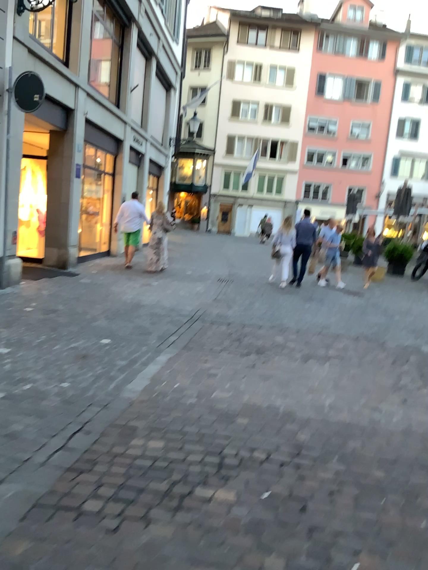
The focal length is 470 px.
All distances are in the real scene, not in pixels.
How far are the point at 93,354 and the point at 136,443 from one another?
1768mm

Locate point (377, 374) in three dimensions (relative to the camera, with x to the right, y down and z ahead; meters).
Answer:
(1.62, 0.95, 4.69)

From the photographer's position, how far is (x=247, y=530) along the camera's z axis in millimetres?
2043

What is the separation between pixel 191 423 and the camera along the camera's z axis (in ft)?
10.2

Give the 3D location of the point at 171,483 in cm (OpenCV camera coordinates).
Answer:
(-21, 103, 238)

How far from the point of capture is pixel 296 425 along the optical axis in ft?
10.6

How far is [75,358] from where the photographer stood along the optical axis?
4.22 metres

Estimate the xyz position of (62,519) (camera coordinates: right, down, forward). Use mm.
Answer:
(-649, 1034, 2035)

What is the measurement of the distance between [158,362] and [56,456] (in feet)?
6.06

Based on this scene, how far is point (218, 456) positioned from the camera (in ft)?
8.82

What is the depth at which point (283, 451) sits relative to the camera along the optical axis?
2.81m

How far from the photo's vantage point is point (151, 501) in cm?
221

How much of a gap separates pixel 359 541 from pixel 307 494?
37 centimetres

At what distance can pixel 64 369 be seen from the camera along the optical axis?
3.90 m

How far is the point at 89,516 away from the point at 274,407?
5.81 ft

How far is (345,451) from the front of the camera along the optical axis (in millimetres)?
2896
